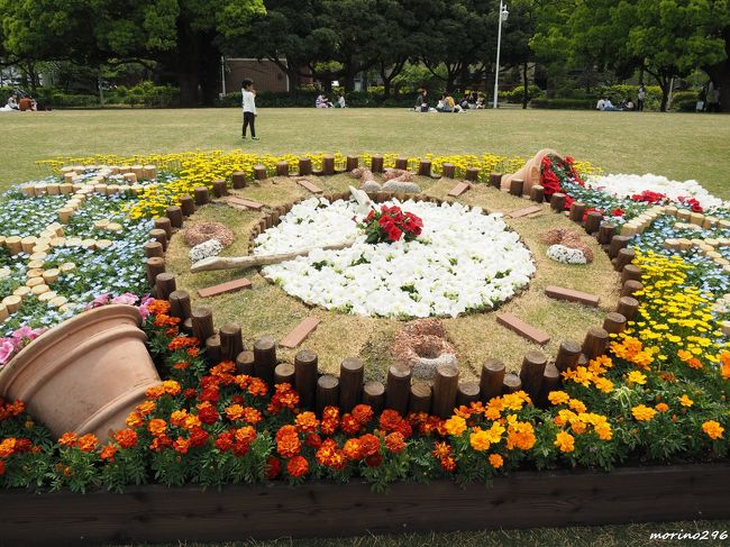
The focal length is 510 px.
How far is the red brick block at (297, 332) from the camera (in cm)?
359.2
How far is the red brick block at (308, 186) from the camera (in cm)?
663.3
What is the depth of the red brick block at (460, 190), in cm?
665.0
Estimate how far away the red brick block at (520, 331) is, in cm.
371.9
